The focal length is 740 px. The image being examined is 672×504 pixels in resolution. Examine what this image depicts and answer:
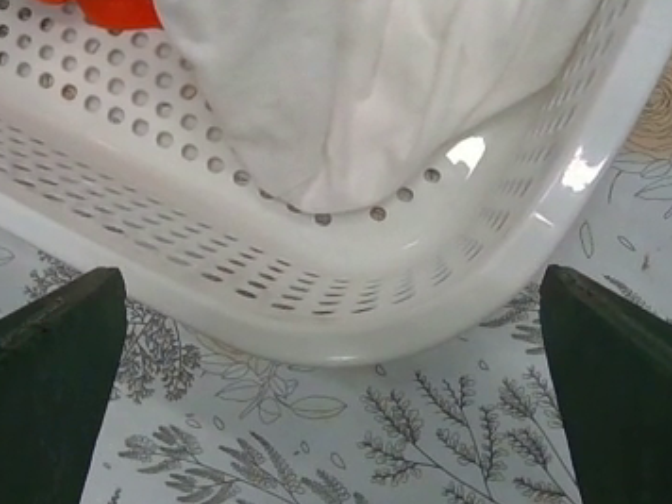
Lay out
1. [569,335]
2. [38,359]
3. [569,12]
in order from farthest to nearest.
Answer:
[569,12] > [569,335] > [38,359]

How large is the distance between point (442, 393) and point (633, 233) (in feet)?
0.293

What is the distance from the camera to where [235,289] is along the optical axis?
8.51 inches

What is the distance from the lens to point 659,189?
262mm

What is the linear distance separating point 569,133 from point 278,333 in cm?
9.2

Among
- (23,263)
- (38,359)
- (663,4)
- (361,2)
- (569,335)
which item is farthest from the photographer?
(23,263)

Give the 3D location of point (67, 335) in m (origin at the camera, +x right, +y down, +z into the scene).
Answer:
(-0.043, 0.013, 0.119)

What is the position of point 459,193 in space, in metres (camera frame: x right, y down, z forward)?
(0.045, -0.021, 0.268)

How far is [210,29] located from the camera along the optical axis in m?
0.233

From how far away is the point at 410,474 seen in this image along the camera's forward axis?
275mm

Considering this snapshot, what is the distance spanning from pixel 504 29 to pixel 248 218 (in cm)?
11.6

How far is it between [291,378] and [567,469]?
0.104 metres

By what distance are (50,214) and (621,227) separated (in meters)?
0.192

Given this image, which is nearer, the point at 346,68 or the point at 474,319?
the point at 474,319

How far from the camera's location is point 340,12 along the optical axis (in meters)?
0.234

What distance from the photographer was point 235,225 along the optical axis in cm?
28.1

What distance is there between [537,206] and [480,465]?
0.123 m

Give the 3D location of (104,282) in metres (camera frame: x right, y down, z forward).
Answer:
(-0.042, 0.005, 0.137)

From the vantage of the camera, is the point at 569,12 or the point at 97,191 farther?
the point at 97,191

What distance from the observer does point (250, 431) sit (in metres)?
0.287

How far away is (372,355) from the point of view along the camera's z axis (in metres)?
0.191

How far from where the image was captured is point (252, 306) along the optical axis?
0.683ft

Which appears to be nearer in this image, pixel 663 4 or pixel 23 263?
pixel 663 4
